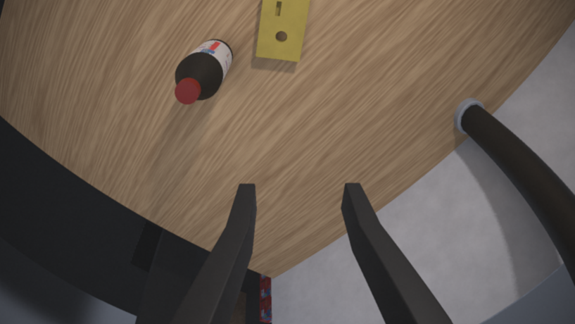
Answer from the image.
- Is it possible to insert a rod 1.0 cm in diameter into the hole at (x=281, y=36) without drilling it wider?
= yes
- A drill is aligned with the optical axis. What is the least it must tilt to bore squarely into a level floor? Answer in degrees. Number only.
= 36
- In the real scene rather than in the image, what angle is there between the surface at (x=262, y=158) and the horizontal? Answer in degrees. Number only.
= 0
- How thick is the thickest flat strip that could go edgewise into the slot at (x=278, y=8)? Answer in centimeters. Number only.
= 0.8
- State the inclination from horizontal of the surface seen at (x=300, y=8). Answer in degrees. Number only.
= 0
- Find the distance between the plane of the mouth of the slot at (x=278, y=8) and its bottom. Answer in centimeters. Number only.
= 0.9
